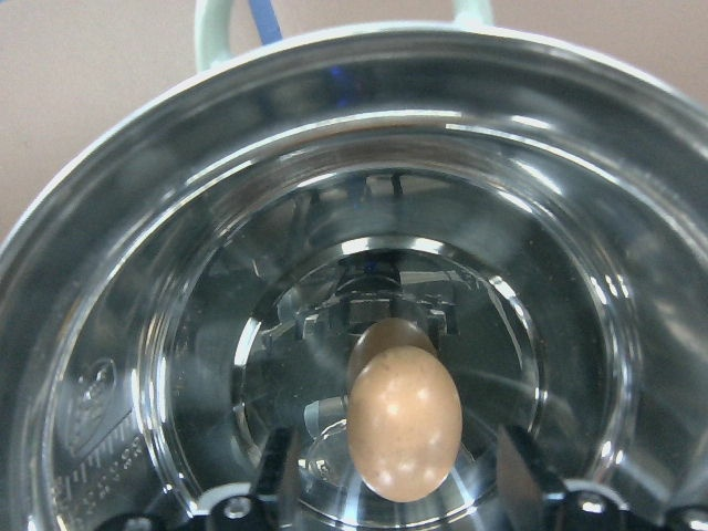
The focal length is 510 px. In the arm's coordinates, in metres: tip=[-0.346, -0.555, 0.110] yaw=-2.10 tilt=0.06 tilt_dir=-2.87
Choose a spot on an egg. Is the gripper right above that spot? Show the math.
Egg: at (404, 415)
Spot straight below the gripper: (391, 430)
Offset right in the picture: about 0.005 m
Offset up in the picture: about 0.004 m
Picture right, in the arm's axes = (cos(yaw), sin(yaw)) = (cos(-2.10), sin(-2.10)) = (-0.505, -0.863)
Picture up, in the arm's axes = (-sin(yaw), cos(yaw)) = (0.863, -0.505)
Move = offset right * picture right + offset up * picture up = 0.005 * (-0.505, -0.863) + 0.004 * (0.863, -0.505) = (0.001, -0.006) m
Target = tip + move = (-0.346, -0.555) + (0.001, -0.006) = (-0.345, -0.561) m
Distance to move = sqrt(0.001^2 + (-0.006)^2) = 0.006 m
Lined up (within 0.02 m)? 0.006 < 0.02, so yes
